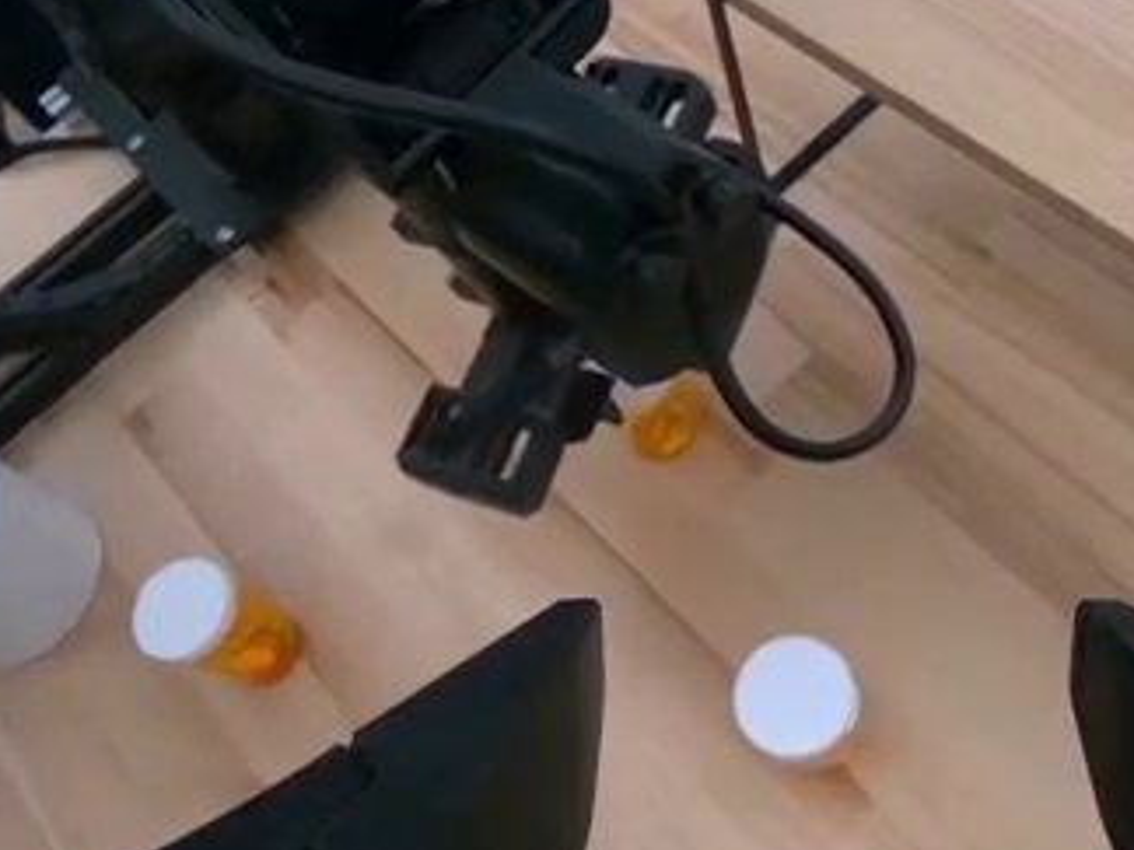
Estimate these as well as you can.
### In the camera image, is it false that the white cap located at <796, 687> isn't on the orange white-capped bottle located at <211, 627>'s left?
no

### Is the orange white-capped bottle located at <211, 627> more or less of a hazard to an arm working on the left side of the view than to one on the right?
more

